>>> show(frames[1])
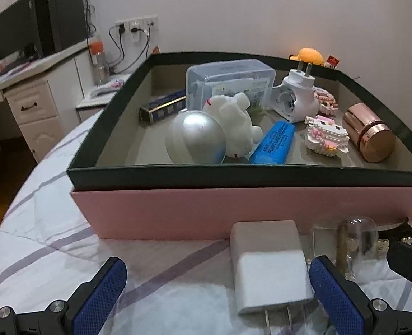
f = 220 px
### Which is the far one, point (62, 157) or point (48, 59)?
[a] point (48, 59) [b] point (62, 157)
a

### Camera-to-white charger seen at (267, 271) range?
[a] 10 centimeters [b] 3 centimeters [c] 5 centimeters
a

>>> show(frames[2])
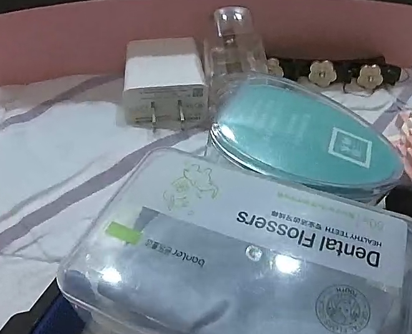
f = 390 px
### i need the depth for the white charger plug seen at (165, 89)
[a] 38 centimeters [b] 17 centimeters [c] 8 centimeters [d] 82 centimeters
b

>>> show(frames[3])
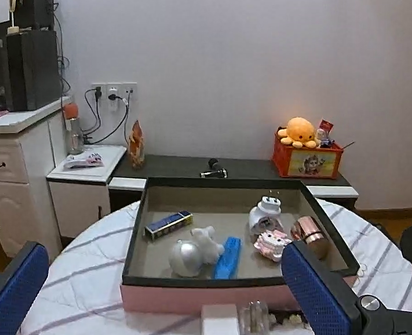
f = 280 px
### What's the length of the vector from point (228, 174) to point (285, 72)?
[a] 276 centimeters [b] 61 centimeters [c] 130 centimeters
b

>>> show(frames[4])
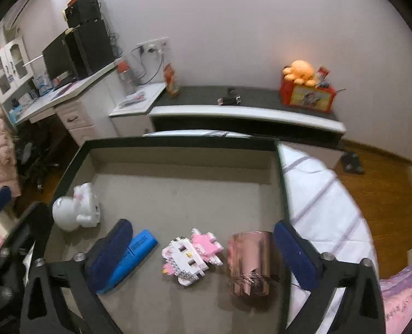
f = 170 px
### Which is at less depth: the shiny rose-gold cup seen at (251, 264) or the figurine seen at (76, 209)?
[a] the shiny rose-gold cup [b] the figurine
a

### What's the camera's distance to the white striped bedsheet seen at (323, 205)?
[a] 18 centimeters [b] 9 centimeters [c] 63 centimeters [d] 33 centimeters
a

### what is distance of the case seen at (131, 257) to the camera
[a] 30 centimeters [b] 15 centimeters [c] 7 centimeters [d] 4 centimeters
b

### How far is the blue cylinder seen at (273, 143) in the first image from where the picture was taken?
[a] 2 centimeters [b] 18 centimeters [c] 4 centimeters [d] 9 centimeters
b

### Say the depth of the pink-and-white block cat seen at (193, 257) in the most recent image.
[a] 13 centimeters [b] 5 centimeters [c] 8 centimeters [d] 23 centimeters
a

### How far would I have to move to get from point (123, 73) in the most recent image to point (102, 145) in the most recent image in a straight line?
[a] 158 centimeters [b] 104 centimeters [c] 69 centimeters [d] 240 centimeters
b

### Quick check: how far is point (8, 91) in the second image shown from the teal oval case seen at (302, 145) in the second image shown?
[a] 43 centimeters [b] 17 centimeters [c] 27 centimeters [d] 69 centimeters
b

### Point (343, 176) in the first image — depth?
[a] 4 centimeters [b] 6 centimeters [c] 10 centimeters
c

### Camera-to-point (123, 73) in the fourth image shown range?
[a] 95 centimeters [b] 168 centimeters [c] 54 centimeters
a

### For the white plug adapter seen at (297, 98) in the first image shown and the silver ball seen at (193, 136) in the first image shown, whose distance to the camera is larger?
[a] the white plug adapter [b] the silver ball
a

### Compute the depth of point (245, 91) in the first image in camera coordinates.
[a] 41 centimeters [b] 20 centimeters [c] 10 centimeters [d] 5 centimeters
b

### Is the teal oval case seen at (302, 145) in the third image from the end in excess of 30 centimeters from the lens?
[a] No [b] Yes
a

